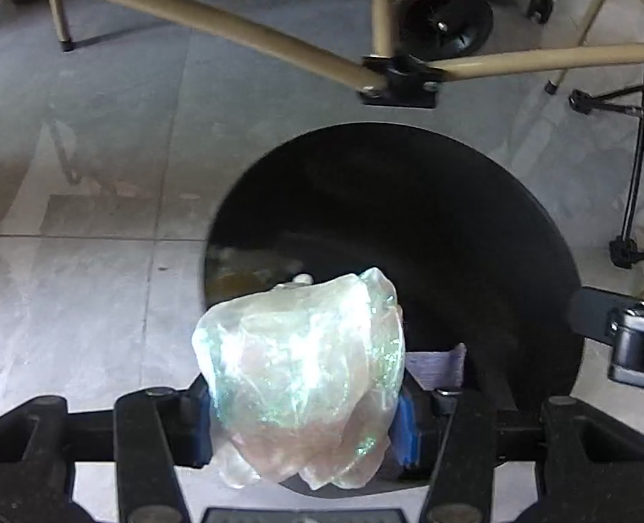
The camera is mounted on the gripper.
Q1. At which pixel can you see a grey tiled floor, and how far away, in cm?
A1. <50, 211>, 56.0 cm

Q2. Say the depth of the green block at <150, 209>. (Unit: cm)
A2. no green block in this image

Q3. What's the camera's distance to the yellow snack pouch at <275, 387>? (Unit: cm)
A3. not in frame

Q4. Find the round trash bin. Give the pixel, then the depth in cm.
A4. <483, 224>, 34.9 cm

